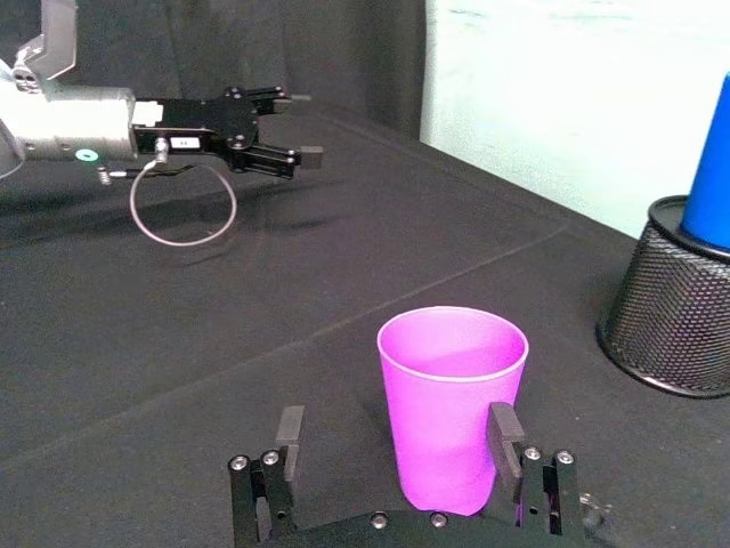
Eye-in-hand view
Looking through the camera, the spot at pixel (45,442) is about 0.245 m away.
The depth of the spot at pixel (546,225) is 0.458 m.
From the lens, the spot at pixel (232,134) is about 0.361 m away.
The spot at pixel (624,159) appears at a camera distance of 0.684 m.
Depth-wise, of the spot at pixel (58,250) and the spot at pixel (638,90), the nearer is the spot at pixel (58,250).
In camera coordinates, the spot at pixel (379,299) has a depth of 0.355 m.
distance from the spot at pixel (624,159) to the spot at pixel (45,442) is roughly 0.772 m
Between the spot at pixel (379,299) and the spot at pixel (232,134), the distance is 0.178 m.
